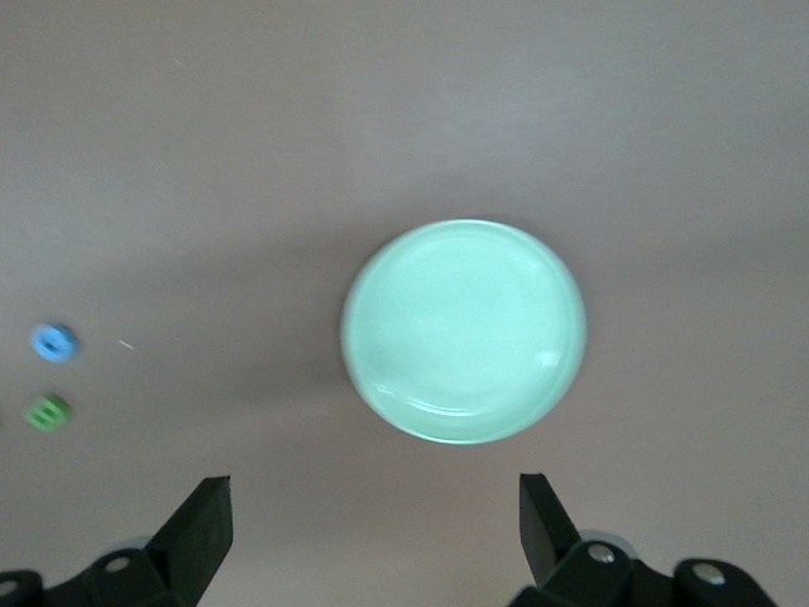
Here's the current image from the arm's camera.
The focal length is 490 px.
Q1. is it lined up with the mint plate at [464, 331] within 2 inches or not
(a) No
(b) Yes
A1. (a)

